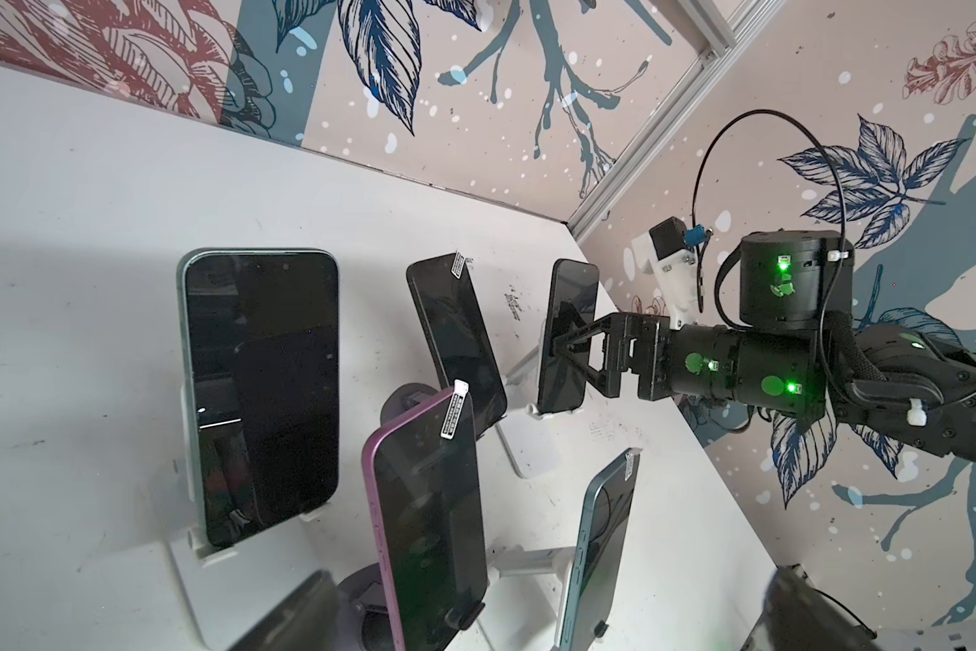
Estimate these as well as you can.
If the teal phone at x=599, y=550 were pushed straight toward the purple phone at x=426, y=531, which way would it move from the camera's view, left or right?
=> left
If you scanned the image starting at its right edge, which would you reach last, the teal phone at x=599, y=550 or the purple phone at x=426, y=531?
=> the purple phone
